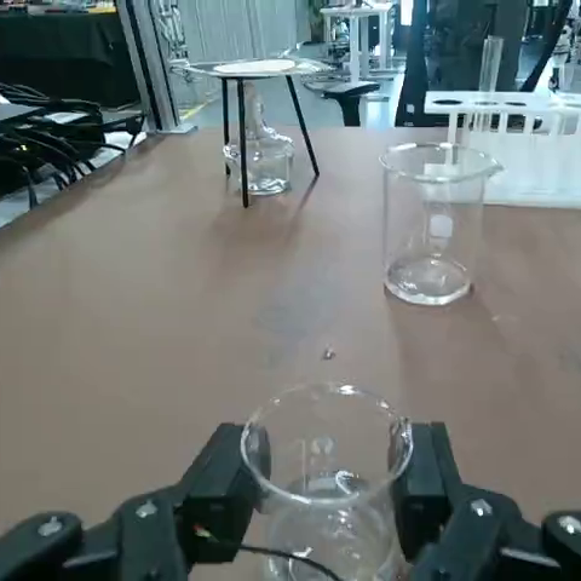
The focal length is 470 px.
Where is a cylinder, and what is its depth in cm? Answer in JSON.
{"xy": [433, 180], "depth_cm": 28.3}
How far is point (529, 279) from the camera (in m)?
0.371
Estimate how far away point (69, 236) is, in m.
0.450
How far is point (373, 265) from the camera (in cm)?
39.4
